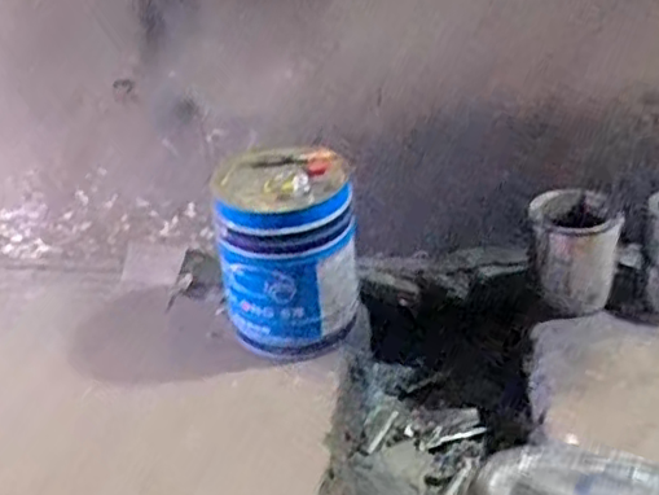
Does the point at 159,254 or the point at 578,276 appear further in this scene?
the point at 159,254

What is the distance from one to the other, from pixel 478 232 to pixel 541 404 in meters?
0.42

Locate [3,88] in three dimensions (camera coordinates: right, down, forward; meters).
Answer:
(-0.777, -0.378, 1.779)

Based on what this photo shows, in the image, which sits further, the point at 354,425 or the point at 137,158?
the point at 137,158

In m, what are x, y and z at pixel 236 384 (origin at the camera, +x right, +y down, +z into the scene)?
(-0.197, 0.288, 1.602)

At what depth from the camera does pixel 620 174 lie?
1642mm

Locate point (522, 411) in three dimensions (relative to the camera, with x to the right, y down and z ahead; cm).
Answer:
(42.7, 36.3, 171.6)

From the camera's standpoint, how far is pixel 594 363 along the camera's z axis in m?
1.48

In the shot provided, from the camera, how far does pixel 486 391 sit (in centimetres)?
180.3

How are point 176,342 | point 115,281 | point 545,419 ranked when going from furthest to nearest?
1. point 115,281
2. point 176,342
3. point 545,419

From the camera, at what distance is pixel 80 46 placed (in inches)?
64.96

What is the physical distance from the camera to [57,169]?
186.2 centimetres

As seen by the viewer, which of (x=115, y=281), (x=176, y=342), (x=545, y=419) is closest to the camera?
(x=545, y=419)

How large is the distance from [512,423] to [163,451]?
29.74 inches

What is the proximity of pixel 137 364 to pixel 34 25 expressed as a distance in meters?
0.80

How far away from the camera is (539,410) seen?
4.909 feet

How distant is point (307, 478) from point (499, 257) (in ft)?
2.20

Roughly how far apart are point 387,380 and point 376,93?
0.75 m

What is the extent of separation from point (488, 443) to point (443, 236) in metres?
0.47

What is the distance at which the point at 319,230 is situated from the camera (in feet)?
4.82

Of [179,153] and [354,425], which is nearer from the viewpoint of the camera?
[354,425]

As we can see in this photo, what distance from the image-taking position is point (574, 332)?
1566 mm

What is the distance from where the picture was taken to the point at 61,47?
166.6cm
